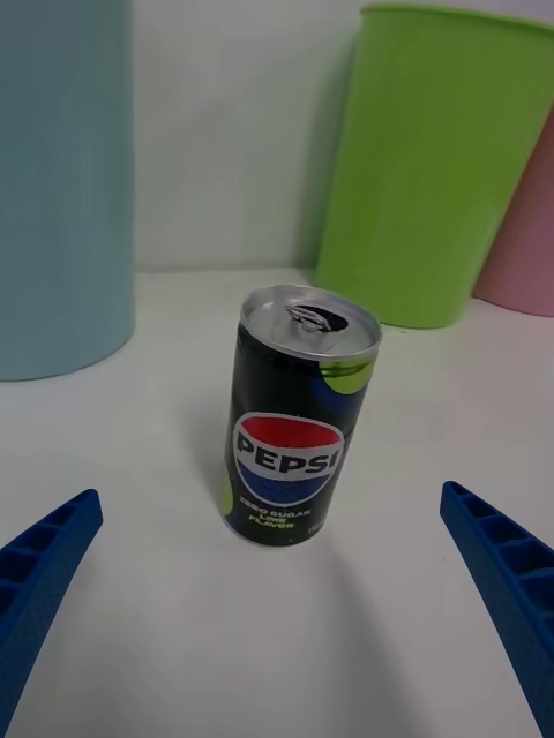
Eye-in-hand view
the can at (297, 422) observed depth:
6.3 inches.
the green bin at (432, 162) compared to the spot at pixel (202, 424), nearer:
The spot at pixel (202, 424).
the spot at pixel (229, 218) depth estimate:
16.8 inches.
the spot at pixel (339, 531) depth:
8.4 inches.
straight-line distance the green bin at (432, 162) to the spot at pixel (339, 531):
10.5 inches.
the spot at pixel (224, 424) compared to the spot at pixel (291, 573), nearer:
The spot at pixel (291, 573).
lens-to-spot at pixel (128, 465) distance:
9.0 inches.
